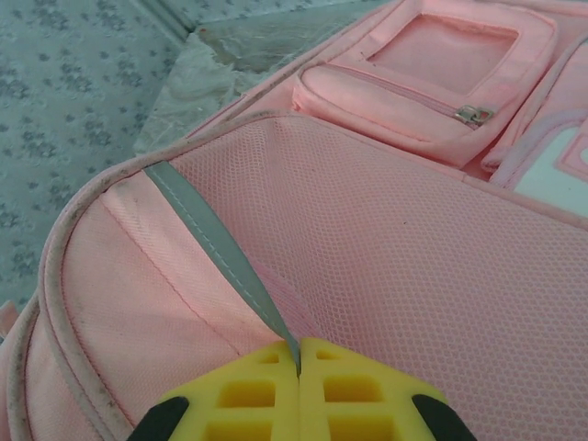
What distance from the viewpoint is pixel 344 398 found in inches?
2.82

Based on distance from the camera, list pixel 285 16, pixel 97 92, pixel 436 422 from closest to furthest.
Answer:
1. pixel 436 422
2. pixel 285 16
3. pixel 97 92

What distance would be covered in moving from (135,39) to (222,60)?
0.19 m

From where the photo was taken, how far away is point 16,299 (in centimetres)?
53.9

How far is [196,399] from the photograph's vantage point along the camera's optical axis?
63 millimetres

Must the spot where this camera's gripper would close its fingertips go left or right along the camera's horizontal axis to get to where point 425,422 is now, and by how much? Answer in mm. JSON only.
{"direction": "right", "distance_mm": 19}

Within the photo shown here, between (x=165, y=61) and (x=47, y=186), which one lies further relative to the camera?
(x=165, y=61)

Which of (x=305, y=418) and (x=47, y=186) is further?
(x=47, y=186)

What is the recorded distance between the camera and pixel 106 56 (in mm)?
565

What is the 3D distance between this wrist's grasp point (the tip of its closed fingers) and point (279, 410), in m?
0.03

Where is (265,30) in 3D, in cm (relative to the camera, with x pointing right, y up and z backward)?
(-4.2, 26.6, -49.9)

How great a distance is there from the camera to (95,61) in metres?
0.55

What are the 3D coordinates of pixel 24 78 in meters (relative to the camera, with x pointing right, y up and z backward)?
(-0.376, 0.197, -0.492)

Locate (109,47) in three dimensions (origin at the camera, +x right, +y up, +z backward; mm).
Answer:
(-296, 277, -566)

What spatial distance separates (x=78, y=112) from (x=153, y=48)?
175 mm

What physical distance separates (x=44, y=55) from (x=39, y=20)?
1.74 inches

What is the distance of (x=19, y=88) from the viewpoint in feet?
1.61

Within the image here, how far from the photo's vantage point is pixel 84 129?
1.847 ft

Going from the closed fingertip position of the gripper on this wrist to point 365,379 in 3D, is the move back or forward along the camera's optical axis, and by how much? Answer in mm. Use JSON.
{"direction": "back", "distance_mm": 23}

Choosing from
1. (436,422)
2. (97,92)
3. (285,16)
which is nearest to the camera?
(436,422)

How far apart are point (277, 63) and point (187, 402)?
460mm

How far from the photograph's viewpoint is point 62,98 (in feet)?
1.75

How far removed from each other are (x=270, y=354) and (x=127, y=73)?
2.117 ft

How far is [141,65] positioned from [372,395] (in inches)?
26.71

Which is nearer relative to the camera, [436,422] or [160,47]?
[436,422]

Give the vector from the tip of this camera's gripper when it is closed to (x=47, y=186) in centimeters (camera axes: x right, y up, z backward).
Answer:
(-37.7, 8.8, -44.6)

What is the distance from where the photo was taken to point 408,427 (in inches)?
2.13
